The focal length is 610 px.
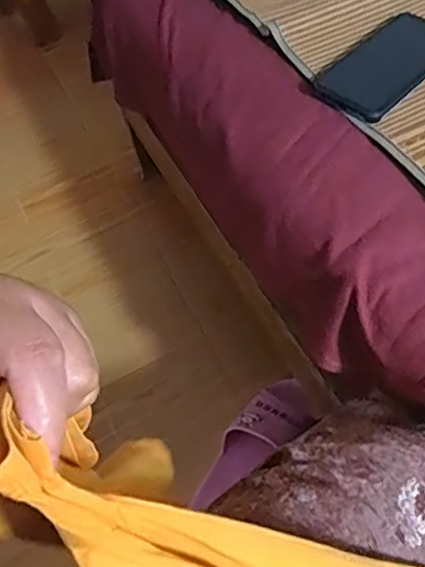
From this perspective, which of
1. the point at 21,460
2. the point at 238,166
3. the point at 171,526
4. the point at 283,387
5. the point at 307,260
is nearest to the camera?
the point at 21,460

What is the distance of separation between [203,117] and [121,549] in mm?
485

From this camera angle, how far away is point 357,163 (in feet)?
1.754

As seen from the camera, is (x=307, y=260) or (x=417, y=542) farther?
(x=307, y=260)

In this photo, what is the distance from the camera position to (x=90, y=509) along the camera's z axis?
0.238 metres

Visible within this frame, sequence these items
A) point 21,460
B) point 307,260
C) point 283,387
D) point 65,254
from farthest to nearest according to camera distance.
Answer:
point 65,254 → point 283,387 → point 307,260 → point 21,460

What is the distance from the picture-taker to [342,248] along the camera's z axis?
0.498 m

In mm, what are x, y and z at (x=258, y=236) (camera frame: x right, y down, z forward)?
(45, -45, 593)

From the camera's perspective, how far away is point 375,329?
0.478 meters

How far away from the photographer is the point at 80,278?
3.498ft

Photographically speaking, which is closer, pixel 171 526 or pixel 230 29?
pixel 171 526

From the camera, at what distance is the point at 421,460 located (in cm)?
43.6

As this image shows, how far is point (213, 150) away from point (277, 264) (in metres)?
0.155

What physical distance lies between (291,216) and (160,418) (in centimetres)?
50.9

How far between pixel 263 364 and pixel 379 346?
48.1cm

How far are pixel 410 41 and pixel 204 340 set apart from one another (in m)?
0.548

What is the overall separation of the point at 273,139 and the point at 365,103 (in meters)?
0.091

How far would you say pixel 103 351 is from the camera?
3.242 feet

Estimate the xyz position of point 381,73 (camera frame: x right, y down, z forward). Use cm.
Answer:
(16.4, -20.3, 57.5)

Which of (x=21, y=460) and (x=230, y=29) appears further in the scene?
(x=230, y=29)

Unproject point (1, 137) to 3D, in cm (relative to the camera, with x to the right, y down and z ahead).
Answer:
(-42.7, -29.6, 124.7)

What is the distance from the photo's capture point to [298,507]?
449mm

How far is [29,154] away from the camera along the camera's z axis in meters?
1.220
